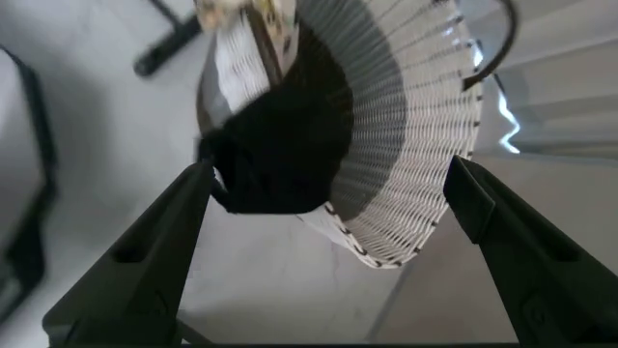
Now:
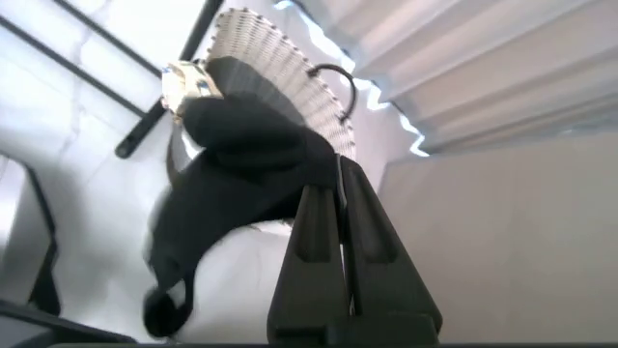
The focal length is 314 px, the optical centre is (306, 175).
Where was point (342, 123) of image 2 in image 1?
[467, 88]
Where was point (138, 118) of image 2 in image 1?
[168, 25]
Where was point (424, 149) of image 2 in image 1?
[516, 144]
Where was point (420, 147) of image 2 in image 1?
[511, 141]
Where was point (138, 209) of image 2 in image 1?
[152, 147]
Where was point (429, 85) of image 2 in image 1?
[560, 62]
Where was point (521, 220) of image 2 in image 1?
out of view
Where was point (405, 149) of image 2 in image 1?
[493, 139]
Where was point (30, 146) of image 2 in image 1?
[21, 33]
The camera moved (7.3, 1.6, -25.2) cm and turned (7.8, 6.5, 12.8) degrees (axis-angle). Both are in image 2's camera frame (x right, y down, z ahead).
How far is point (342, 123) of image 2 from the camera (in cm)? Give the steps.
In image 1: (467, 88)
Lens distortion: small
Without the rotation = (467, 88) rotated by (-7.8, -6.5, -12.8) degrees = (404, 108)
Disparity in x = 404 - 342 = 62 px
Pixels from centre = 404 - 306 = 98 px
Depth = (focal length * move right - pixels from centre * move ahead) / disparity = (314 * 7.3 - 98 * (-25.2)) / 62 = (2292.2 - (-2469.6)) / 62 = 4761.8 / 62 = 76.8 cm
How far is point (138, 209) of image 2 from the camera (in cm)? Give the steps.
In image 1: (152, 147)
Lens distortion: small
Without the rotation = (152, 147) rotated by (-7.8, -6.5, -12.8) degrees = (107, 231)
Disparity in x = 107 - 138 = -31 px
Pixels from centre = 107 - 306 = -199 px
Depth = (focal length * move right - pixels from centre * move ahead) / disparity = (314 * 7.3 - (-199) * (-25.2)) / (-31) = (2292.2 - 5014.8) / (-31) = -2722.6 / (-31) = 87.8 cm
